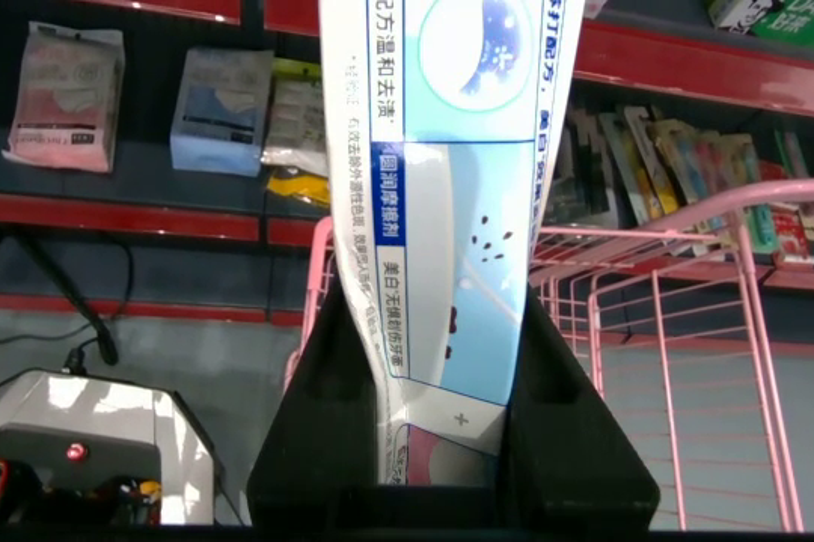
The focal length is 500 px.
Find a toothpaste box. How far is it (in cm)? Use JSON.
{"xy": [225, 85], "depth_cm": 65.5}
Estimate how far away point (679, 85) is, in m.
0.372
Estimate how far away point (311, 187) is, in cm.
66.4
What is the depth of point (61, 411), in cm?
85.5
